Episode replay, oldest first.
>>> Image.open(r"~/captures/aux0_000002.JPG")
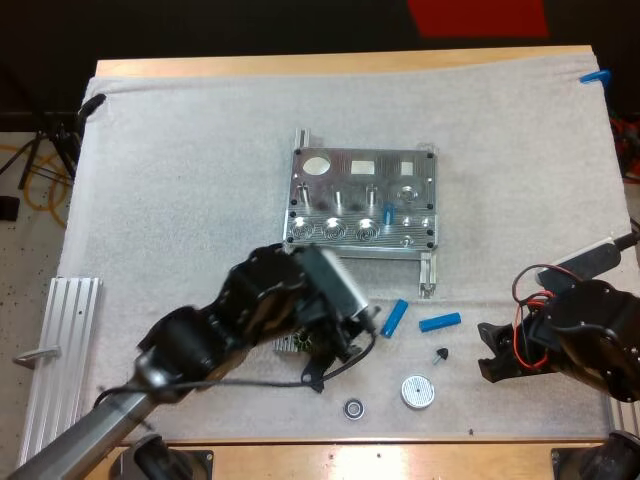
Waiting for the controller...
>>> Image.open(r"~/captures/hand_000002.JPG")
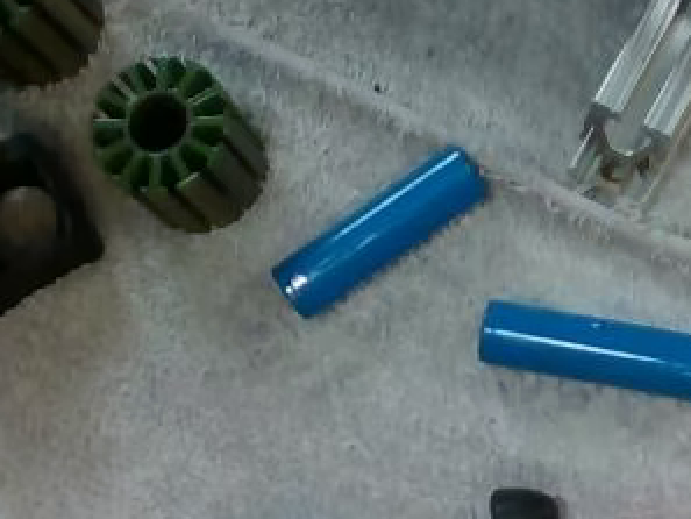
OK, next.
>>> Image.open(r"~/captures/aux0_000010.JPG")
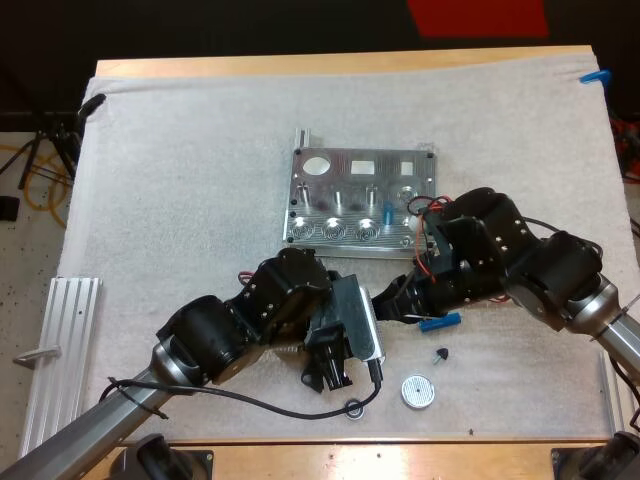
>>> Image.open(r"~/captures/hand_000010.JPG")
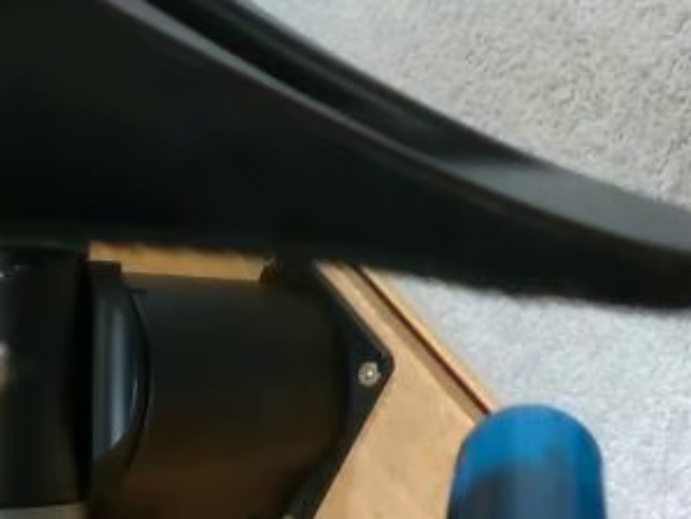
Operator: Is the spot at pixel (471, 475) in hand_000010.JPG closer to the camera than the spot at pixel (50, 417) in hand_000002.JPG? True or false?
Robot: True
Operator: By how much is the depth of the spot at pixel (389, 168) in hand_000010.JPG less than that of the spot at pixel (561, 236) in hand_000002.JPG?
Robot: 11.0in
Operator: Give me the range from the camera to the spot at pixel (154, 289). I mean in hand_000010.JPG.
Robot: Approx. 18.2in
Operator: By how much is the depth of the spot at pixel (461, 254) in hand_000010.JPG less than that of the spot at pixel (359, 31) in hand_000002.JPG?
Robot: 12.2in
